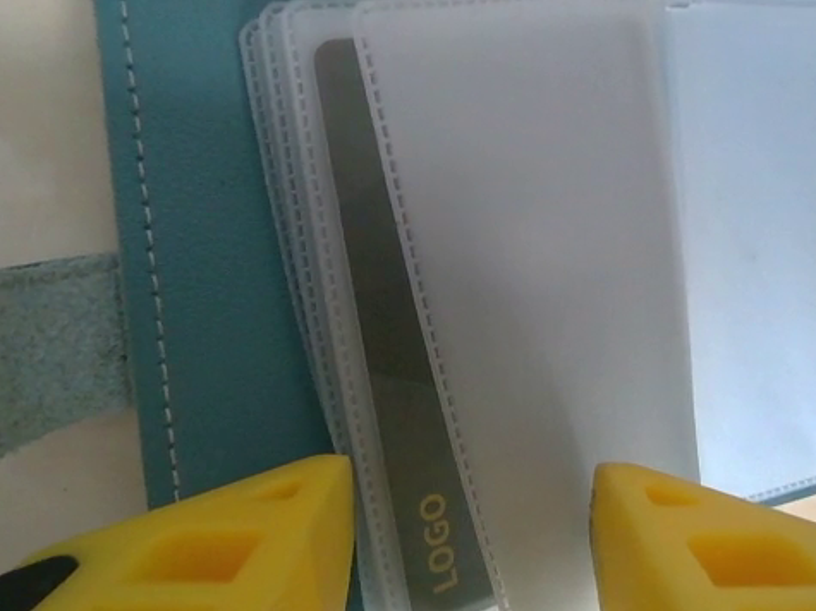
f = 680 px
how far left right up down to get on the grey card at (382, 397)
(in cm)
Answer:
1.3 cm left; 1.2 cm up
How much reach is still needed along the approach axis to get level with the grey card at (382, 397), in cm?
Answer:
0.5 cm
